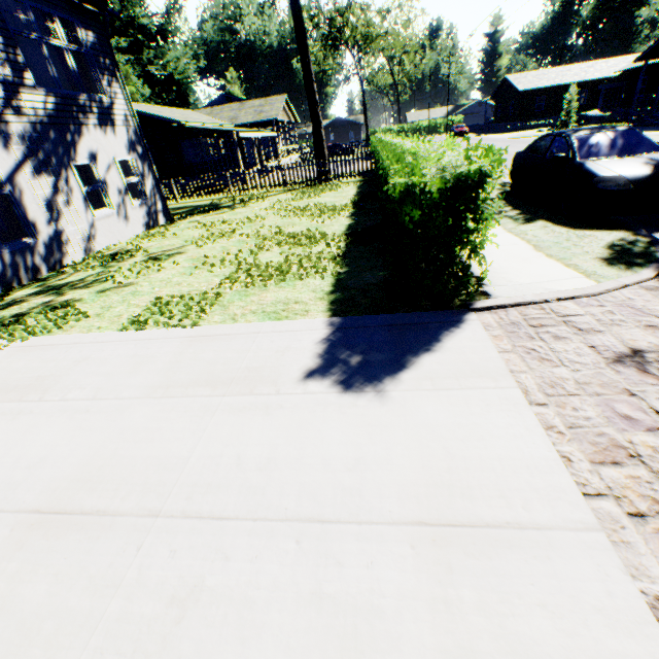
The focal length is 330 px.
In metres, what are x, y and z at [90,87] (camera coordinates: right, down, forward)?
(-8.04, -8.15, 11.07)

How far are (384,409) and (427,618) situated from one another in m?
1.49

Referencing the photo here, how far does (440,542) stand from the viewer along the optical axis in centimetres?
195

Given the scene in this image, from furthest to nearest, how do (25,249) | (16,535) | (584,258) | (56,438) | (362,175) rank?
(362,175) → (25,249) → (584,258) → (56,438) → (16,535)

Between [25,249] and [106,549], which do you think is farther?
[25,249]

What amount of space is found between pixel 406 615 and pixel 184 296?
5681 mm

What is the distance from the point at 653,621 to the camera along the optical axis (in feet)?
5.07

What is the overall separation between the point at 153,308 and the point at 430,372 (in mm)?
4850

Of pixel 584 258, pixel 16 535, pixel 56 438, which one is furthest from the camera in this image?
pixel 584 258

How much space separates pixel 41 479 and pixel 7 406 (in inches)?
64.2

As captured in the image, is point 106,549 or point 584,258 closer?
point 106,549

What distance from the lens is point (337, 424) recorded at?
2.86m

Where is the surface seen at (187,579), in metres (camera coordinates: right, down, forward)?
(-0.84, 1.48, 1.95)

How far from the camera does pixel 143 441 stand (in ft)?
9.78

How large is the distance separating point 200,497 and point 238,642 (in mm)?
951

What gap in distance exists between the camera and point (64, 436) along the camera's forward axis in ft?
10.4

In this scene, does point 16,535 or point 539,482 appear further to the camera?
point 16,535

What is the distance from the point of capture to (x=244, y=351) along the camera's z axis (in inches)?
161

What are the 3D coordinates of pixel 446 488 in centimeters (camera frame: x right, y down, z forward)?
(79, 108, 223)

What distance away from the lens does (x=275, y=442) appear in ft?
9.11

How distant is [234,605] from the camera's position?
5.93 feet

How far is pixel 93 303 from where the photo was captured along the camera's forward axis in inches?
252

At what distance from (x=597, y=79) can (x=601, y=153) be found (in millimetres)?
52312
